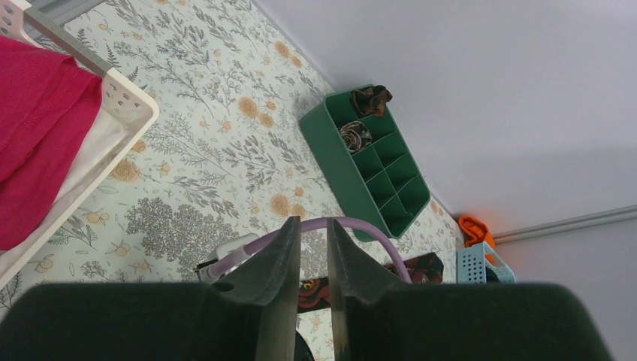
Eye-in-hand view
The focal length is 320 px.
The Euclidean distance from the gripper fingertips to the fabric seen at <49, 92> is 13.0 in.
